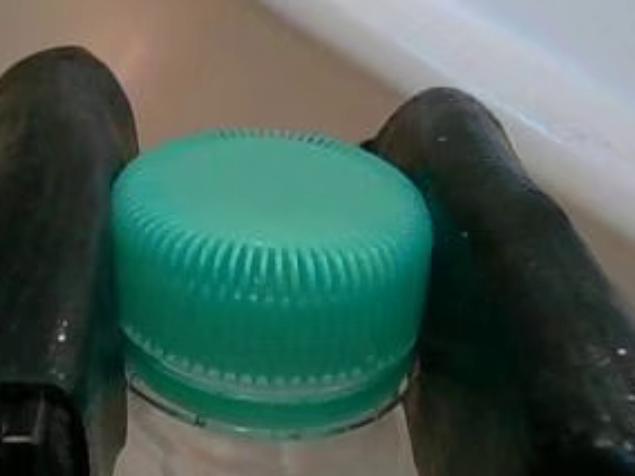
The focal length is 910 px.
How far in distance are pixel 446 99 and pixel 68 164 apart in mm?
42

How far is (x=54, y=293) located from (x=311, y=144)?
0.109 feet

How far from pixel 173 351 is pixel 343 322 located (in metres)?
0.014

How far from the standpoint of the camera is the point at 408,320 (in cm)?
7.8

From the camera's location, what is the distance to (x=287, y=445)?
0.086 metres

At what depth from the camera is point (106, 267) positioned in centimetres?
6.9

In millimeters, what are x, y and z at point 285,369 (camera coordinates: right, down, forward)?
(-3, 10, 73)

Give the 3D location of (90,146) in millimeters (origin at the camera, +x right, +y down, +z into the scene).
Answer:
(-20, -8, 77)

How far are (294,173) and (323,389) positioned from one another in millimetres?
19

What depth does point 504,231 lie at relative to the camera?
0.075 metres

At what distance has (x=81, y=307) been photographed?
0.061 m

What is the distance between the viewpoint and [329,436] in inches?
3.14

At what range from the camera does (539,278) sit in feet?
0.229

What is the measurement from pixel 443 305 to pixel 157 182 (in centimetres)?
2.6

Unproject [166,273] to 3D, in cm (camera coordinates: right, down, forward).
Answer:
(-1.2, 0.3, 7.0)

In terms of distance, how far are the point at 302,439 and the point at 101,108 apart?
0.035 m

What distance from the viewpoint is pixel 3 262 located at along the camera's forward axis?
2.45 inches

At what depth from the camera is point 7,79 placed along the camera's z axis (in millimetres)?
86
